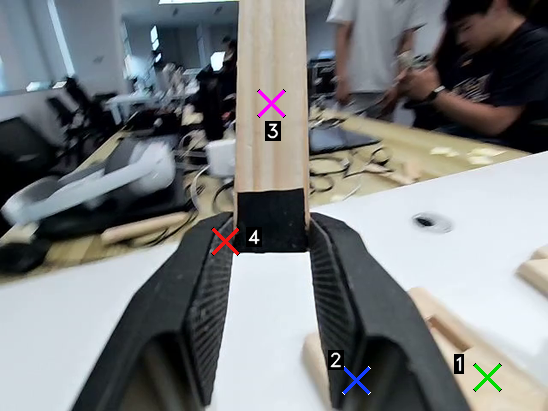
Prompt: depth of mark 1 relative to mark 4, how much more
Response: 11.0 cm

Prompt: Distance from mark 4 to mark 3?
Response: 6.5 cm

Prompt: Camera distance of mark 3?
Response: 11.2 cm

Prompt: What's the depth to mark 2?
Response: 5.7 cm

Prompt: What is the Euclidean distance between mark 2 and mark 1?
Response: 21.9 cm

